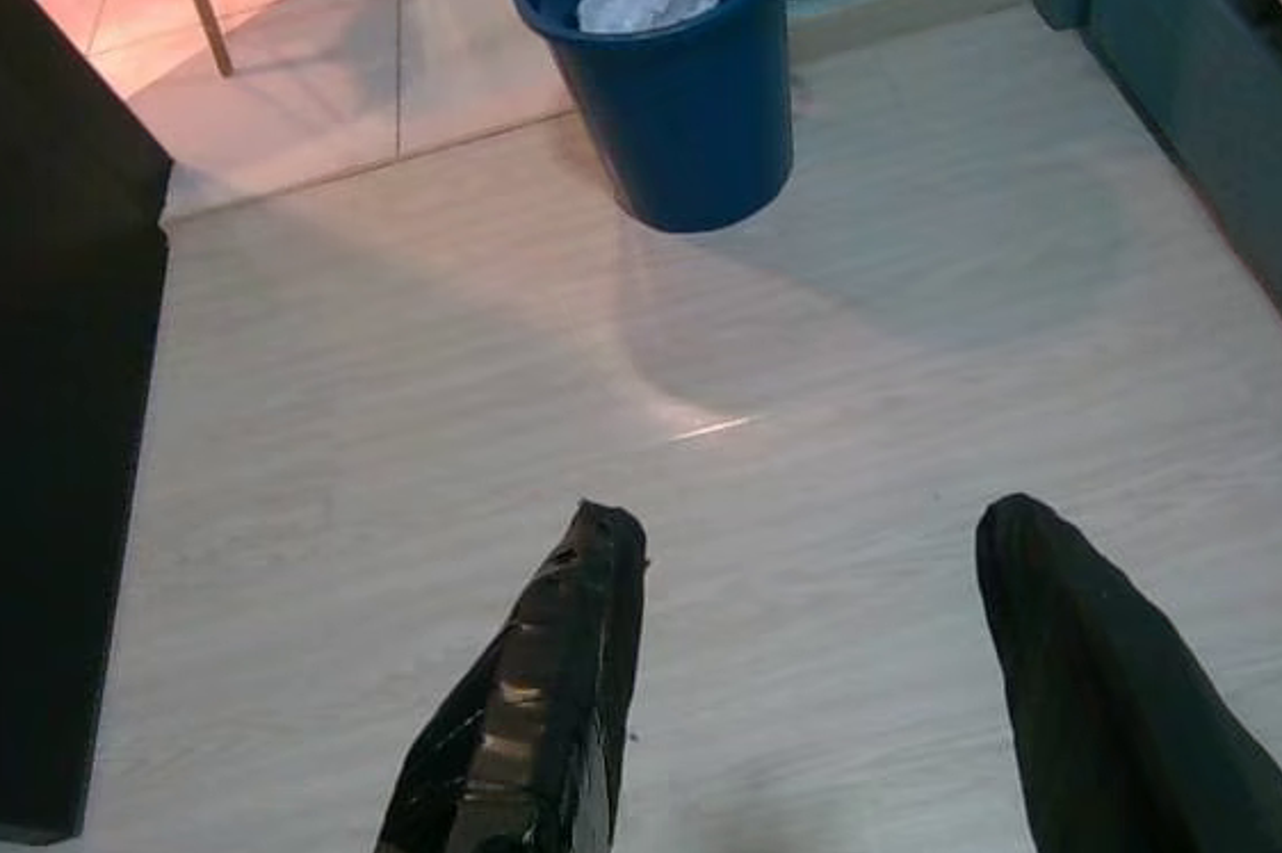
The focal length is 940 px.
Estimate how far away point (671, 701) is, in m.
0.812
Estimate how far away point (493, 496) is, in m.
0.957
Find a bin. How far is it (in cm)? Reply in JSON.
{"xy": [671, 62], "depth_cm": 88.3}
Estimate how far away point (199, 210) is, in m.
1.301
